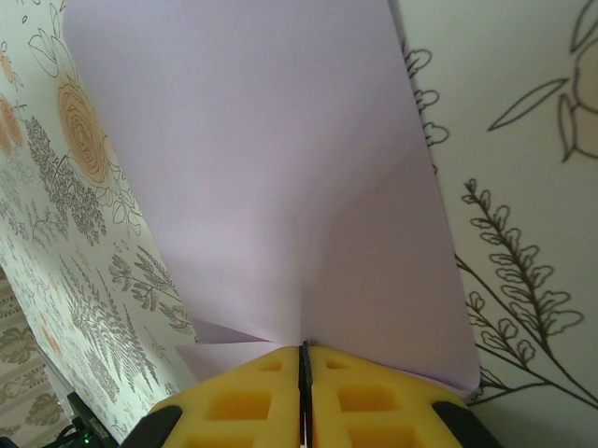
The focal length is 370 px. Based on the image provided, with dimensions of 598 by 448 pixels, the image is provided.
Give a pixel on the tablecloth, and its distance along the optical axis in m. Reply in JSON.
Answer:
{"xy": [523, 187], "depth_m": 0.048}

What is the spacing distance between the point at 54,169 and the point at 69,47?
0.084 metres

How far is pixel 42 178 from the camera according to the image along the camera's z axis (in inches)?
8.11

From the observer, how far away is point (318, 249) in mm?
78

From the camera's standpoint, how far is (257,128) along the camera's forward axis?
77 mm

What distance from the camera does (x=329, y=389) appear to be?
0.067m

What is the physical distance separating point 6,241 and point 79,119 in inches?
14.23

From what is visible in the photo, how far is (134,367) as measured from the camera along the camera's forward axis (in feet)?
0.720

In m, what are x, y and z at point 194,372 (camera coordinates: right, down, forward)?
(-0.044, 0.061, 0.149)

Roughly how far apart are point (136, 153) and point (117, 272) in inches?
3.20

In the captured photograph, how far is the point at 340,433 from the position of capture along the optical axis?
55mm

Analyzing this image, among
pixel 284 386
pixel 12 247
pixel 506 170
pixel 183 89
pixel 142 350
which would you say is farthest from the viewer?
pixel 12 247

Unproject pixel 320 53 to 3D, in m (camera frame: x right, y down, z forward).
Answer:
(0.003, -0.028, 0.060)

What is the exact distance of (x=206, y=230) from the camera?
0.106 metres

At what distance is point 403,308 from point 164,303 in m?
0.110

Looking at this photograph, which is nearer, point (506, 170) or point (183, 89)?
point (506, 170)

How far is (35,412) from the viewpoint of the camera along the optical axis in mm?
642

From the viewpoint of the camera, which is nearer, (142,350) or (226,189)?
(226,189)
